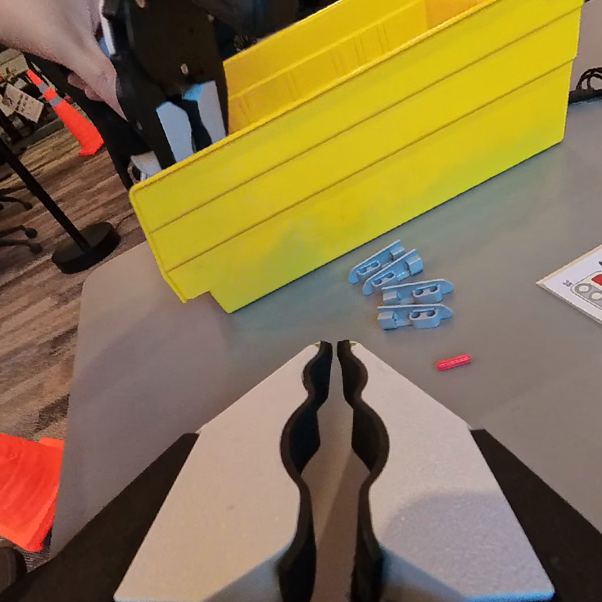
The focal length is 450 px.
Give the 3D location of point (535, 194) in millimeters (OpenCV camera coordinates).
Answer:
(150, -64, 292)

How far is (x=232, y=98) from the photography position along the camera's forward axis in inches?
17.56

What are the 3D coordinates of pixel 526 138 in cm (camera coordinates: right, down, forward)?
(15.2, -10.4, 31.4)

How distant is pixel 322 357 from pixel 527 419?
0.351 feet

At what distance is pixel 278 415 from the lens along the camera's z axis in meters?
0.10

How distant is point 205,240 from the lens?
11.41 inches

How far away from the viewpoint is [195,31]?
1.116ft

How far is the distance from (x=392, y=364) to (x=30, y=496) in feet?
4.22

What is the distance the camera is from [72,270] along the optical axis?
2624 millimetres

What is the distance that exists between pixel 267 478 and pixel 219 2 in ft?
0.87

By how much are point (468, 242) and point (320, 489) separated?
179 mm

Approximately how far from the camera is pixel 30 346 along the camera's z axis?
217.3 centimetres

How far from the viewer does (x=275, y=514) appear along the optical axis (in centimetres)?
7.2

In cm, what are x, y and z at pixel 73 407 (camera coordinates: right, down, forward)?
(-15.4, 7.7, 31.7)

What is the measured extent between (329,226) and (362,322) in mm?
76

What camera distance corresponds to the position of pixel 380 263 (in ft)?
0.96

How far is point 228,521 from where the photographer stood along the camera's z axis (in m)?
0.07
